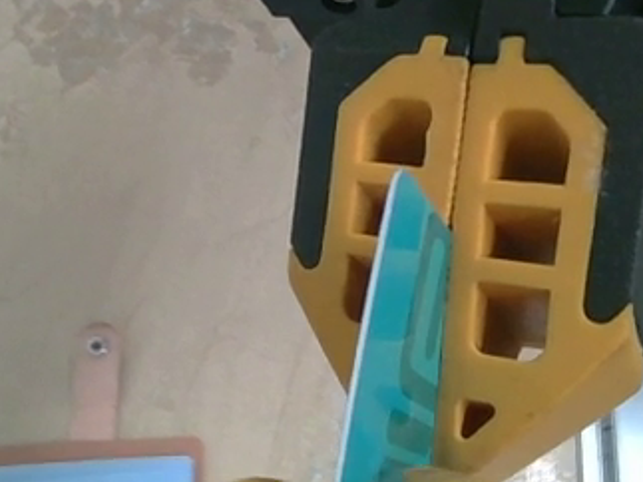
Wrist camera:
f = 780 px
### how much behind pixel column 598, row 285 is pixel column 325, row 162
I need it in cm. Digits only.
2.0

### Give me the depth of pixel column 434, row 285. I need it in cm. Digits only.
10.4

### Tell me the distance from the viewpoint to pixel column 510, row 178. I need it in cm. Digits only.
11.3

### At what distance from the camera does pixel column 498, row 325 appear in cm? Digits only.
11.6

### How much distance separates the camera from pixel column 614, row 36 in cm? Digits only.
10.1

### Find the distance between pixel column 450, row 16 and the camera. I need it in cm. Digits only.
11.6

